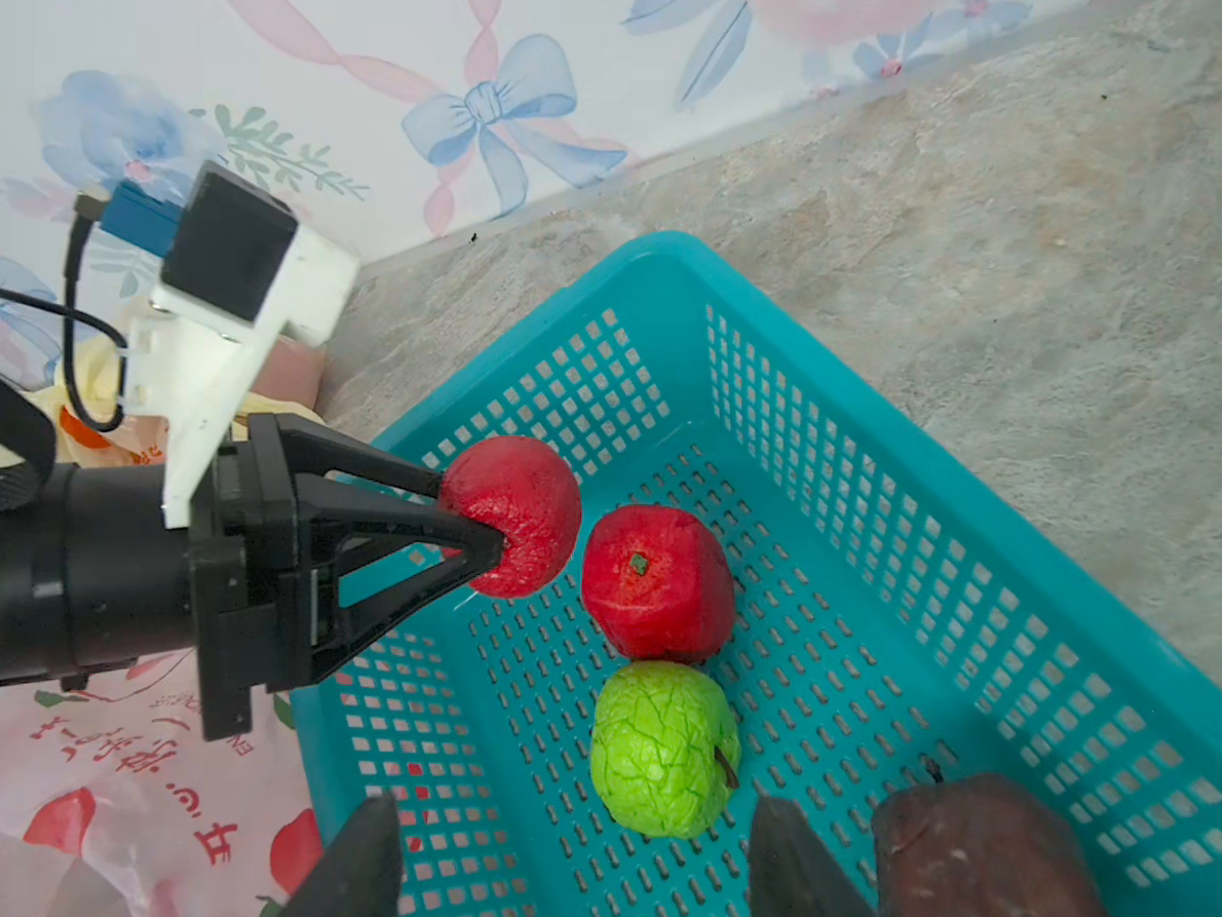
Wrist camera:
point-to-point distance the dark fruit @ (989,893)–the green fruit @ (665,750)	12cm
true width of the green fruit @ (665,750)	7cm
